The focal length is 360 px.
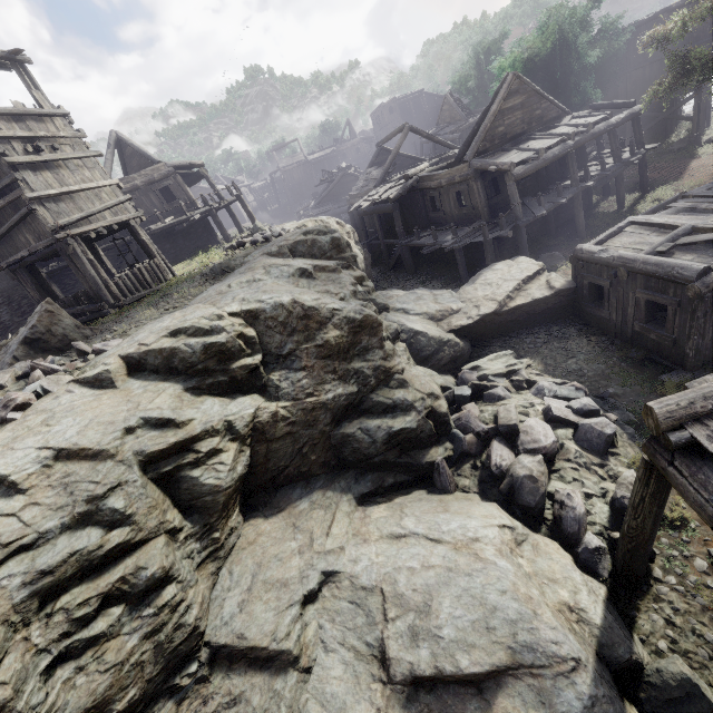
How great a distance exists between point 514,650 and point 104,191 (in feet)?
59.0

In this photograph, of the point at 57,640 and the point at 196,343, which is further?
the point at 196,343

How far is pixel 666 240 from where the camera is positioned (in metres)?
11.0

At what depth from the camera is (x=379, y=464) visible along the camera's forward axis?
919cm

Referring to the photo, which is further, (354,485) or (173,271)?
(173,271)

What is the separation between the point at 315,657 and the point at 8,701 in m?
4.06

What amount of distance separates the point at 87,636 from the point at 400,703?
4.54 metres

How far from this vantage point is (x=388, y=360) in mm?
9766

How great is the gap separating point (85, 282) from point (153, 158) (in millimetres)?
13811

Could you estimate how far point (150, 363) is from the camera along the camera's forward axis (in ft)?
24.2

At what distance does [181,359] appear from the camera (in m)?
7.42

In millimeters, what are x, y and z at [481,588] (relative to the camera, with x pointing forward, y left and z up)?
(5988, -2105, -3902)

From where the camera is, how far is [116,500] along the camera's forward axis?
5332mm

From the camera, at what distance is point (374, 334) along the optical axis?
378 inches

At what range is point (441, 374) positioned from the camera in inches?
515

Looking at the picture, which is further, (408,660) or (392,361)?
(392,361)

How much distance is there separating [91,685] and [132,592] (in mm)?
1009

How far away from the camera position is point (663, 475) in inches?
181

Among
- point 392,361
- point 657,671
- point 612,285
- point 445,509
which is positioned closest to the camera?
point 657,671

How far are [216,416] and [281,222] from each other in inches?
2253

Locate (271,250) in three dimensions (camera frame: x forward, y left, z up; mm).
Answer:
(14336, 3427, 4278)

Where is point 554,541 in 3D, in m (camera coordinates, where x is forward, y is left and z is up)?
(7.35, -4.08, -3.82)

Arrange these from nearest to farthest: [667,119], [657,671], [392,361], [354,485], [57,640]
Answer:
1. [57,640]
2. [657,671]
3. [354,485]
4. [392,361]
5. [667,119]
